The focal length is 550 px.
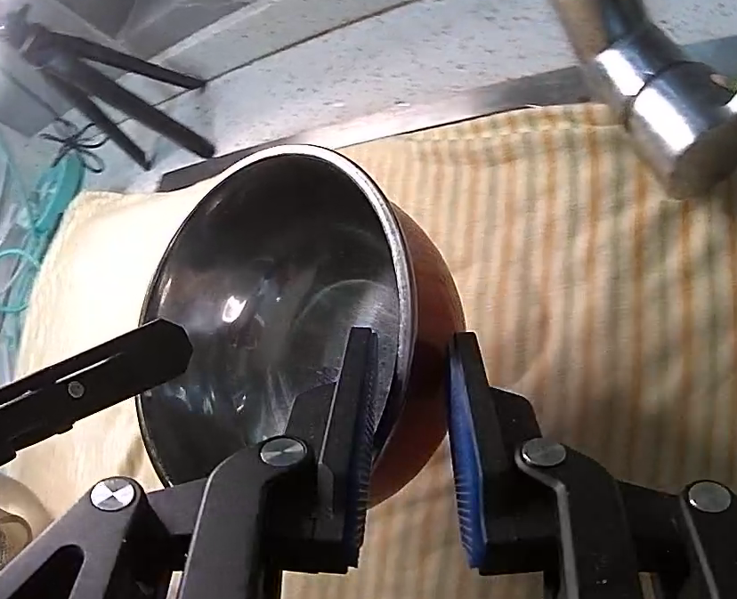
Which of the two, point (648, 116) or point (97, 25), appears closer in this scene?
point (648, 116)

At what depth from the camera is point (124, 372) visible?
14.6 centimetres

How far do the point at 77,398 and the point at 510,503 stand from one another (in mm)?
118

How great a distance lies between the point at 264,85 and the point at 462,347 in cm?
34.9

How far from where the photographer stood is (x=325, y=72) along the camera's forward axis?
0.359m

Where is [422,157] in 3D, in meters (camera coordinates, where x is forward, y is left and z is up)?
(0.243, -0.024, 0.064)

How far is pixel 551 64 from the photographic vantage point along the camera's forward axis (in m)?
0.250

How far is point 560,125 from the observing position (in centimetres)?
20.2

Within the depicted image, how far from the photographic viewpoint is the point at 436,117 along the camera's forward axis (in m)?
0.279

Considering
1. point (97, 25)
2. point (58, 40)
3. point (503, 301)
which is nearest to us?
point (503, 301)

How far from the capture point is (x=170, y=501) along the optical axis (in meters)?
0.080

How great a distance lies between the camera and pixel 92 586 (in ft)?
0.180

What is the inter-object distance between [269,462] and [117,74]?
0.520 meters

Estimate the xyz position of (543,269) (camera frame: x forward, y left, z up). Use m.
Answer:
(0.192, -0.063, 0.010)

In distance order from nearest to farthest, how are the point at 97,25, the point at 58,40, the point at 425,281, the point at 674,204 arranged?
the point at 425,281 < the point at 674,204 < the point at 58,40 < the point at 97,25

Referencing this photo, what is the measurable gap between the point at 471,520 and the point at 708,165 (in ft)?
0.439

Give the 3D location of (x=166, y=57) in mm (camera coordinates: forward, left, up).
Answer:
(430, 183, 207)

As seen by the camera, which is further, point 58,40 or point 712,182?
point 58,40

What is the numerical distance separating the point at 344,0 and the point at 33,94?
17.62 inches

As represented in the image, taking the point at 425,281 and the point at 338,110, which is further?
the point at 338,110

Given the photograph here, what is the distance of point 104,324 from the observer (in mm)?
380

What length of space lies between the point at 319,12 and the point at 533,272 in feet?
0.863

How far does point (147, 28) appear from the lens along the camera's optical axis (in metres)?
0.408
